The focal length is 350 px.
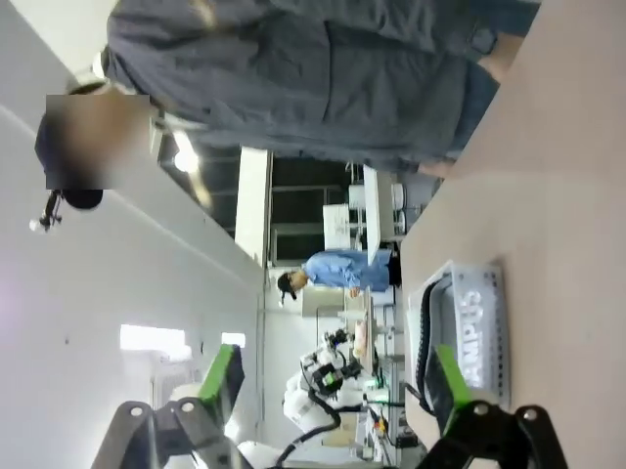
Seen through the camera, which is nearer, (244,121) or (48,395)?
(244,121)

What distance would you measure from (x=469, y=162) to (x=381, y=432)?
7.378ft

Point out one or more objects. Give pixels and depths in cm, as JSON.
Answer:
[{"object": "basket", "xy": [479, 337], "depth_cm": 39.1}]

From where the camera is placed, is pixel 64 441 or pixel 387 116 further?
pixel 64 441

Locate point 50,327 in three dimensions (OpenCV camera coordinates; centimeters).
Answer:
(-145.2, 46.7, 152.7)

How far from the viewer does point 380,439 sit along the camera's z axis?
2.22 m

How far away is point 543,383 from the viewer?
0.30m

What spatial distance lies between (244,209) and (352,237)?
97.52 inches

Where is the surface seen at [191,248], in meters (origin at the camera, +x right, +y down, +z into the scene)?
(-1.269, 0.055, 3.517)

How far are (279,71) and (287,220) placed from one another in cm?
622.9

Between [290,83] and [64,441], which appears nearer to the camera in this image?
[290,83]

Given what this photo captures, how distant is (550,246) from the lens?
298 mm

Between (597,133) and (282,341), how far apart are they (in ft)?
19.98

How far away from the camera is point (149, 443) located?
0.09m

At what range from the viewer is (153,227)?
2780 millimetres

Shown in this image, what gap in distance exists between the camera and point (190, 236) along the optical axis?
350.1cm

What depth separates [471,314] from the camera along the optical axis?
39.9cm

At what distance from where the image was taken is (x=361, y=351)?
2.38 m
